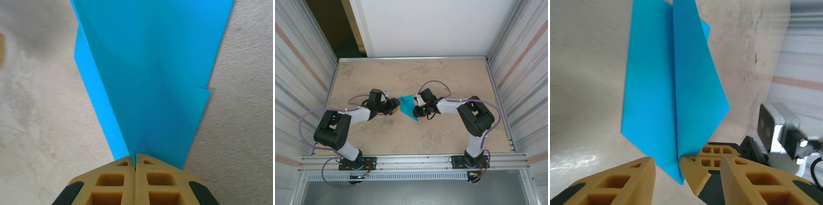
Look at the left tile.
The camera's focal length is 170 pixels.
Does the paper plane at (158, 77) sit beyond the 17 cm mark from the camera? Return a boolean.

false

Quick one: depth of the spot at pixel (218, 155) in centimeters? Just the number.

7.9

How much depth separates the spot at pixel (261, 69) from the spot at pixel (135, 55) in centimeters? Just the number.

2.4

